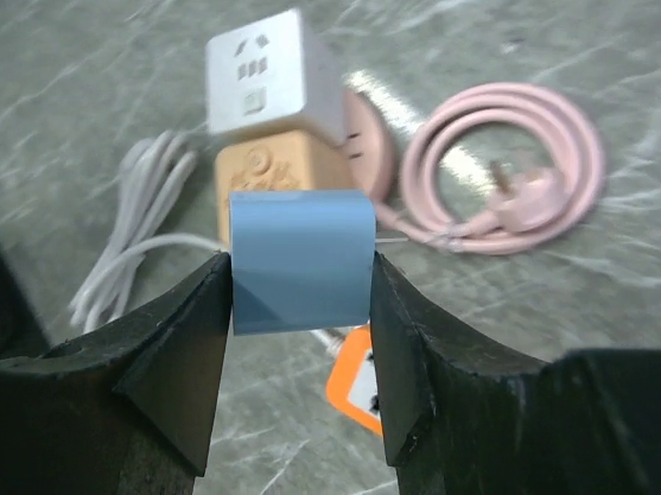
Prompt: If the left and right halves of the photo were swapped, would the plug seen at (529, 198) end up in the right half?
[1] no
[2] yes
Response: 1

Prompt: After a vertical flip (top swapped with bottom), which half of the image would the plug be in, right or left?
[1] left
[2] right
Response: 2

